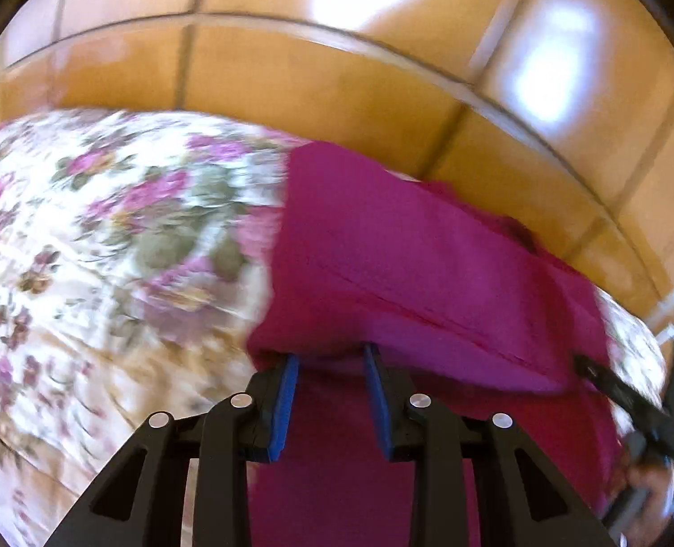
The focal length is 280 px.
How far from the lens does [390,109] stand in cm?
31.4

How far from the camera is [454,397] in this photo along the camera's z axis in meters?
0.14

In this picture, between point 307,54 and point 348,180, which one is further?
point 307,54

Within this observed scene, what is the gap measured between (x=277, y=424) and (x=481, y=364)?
0.392ft

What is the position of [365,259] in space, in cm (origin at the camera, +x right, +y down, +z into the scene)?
(1.5, -0.7, 14.3)

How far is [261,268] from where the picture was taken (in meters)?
0.17

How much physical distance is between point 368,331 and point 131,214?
0.18 metres

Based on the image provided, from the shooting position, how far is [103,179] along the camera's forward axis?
0.528 ft

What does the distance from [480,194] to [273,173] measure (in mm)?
325

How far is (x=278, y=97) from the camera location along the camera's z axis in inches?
12.38

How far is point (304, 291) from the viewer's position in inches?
5.14

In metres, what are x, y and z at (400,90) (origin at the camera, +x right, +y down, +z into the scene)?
(0.083, -0.236, 0.292)

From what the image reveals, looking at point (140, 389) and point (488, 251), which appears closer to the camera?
point (140, 389)

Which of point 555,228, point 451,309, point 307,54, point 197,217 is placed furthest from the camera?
point 555,228

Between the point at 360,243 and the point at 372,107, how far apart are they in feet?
0.87

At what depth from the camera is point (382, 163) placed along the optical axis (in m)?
0.38

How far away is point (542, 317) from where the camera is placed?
0.569ft

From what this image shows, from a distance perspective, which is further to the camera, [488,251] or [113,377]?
[488,251]

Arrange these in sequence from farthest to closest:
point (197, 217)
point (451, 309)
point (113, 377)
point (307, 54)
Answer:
point (307, 54)
point (197, 217)
point (451, 309)
point (113, 377)

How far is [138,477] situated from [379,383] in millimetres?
82

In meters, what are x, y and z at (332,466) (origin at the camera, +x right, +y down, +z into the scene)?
(-0.001, 0.082, 0.097)

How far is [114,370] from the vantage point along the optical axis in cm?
9.8
